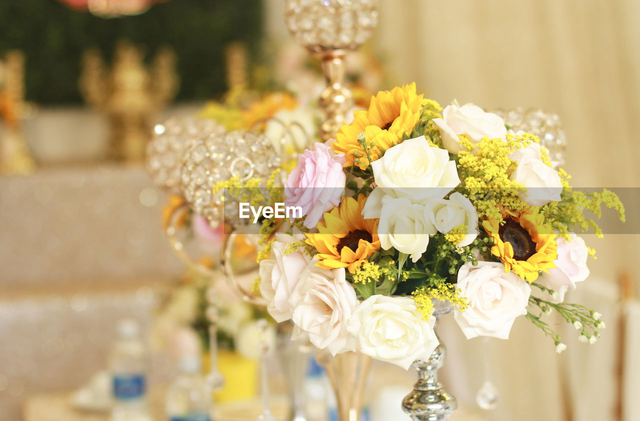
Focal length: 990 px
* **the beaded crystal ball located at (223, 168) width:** 99mm
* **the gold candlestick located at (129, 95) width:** 262mm
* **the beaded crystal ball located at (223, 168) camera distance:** 969mm
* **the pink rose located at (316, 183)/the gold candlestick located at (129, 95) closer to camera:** The pink rose
